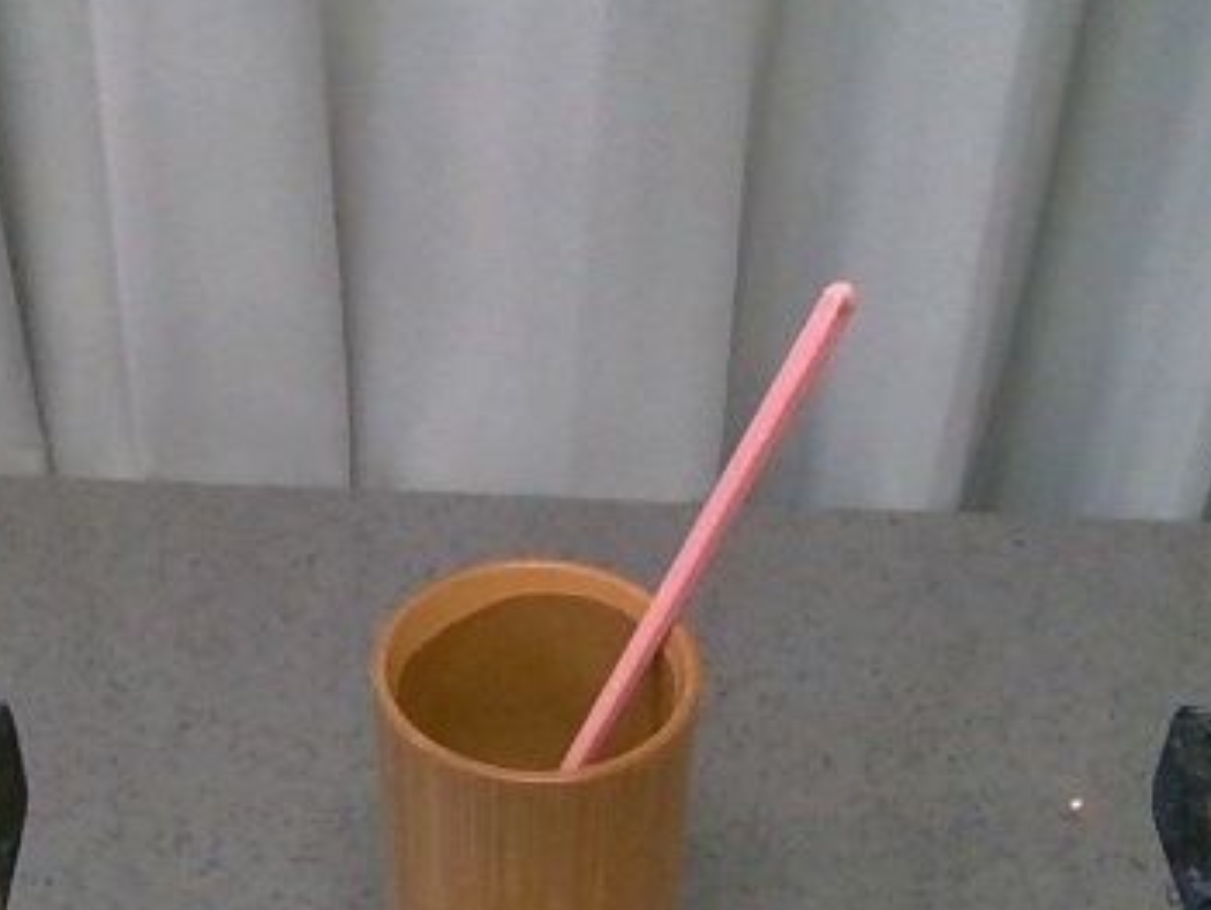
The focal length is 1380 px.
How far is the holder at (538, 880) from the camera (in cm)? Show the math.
Actual span ~ 7.4 cm
Edge pixels: (389, 835), (683, 835)
Apparent span = 683 - 389 = 294 px
Distance from the camera = focal length * actual span / apparent span = 1380 * 7.4 / 294 = 34.7 cm
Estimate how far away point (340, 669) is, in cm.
53.0
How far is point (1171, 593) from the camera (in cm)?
57.5
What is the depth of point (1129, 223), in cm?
59.2
